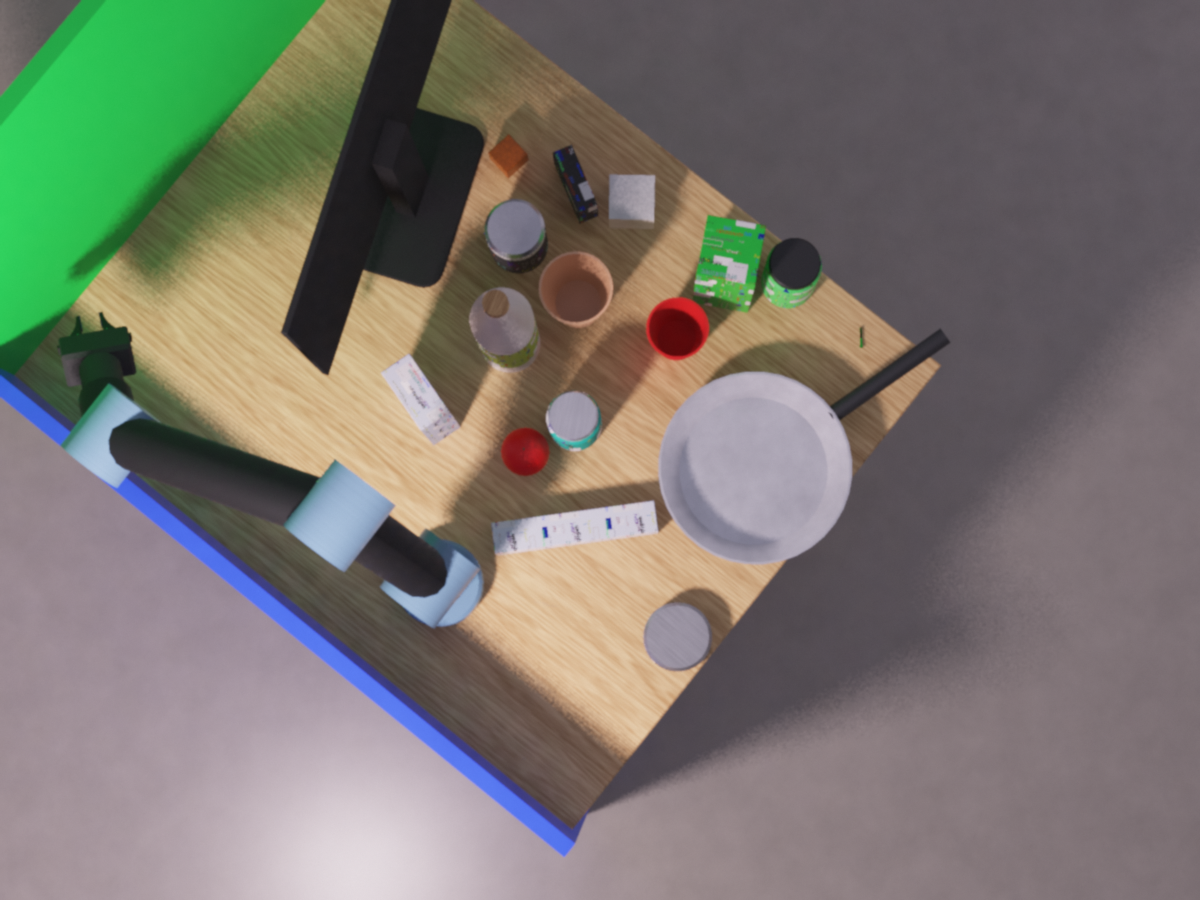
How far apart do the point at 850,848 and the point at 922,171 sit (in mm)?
1062

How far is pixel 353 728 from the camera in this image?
347.0cm

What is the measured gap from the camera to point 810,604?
11.409 feet

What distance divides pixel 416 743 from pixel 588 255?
1032 mm

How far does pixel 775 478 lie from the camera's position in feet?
9.251

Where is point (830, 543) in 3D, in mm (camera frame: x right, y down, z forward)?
(358, 145, 3487)

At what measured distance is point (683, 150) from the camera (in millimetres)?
3556

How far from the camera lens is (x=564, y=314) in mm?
2846

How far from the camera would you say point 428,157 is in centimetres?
286.4

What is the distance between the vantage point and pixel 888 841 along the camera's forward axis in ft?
11.278

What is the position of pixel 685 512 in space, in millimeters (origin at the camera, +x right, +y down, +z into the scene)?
(107, 78, 2803)

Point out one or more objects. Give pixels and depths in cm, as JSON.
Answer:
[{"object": "jar", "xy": [791, 273], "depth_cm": 271.6}, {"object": "pan", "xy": [765, 460], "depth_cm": 282.2}]

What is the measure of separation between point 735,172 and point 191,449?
4.402 ft

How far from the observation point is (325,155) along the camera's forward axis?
2877 mm

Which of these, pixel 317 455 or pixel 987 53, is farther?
pixel 987 53

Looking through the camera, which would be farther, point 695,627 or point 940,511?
point 940,511

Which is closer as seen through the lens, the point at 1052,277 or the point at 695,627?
the point at 695,627

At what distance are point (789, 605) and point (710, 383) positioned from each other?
774mm
